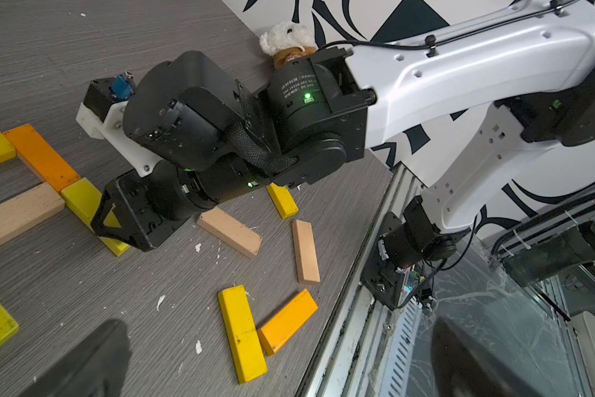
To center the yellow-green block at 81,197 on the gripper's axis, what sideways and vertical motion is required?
Move 20.6 cm to the left and 9.8 cm down.
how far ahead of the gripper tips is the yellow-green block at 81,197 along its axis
22.4 cm in the pointing direction.
